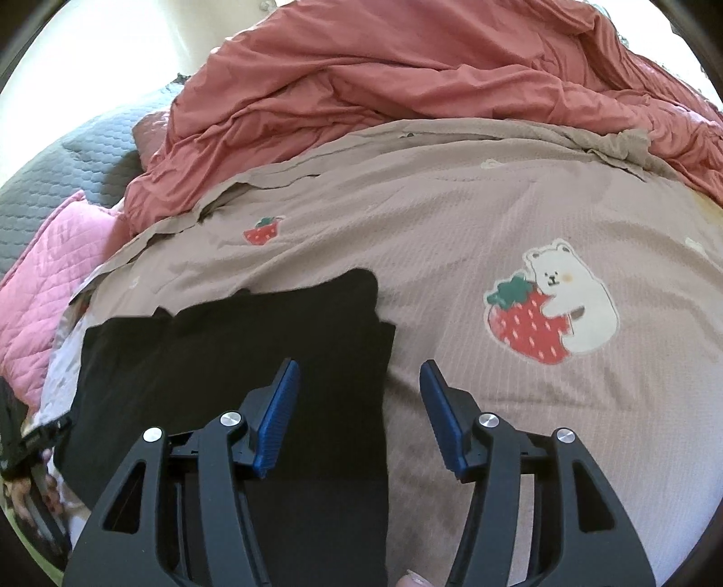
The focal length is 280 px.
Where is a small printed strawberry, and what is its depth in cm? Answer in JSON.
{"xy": [262, 231], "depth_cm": 29.7}
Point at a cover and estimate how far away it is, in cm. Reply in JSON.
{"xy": [452, 252], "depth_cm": 20.2}
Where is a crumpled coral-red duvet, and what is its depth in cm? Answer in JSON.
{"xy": [406, 72], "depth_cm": 31.6}
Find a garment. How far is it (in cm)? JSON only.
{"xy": [225, 361], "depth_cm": 18.9}
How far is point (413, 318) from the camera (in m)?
0.178
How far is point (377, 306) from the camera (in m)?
0.194
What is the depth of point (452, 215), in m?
0.232
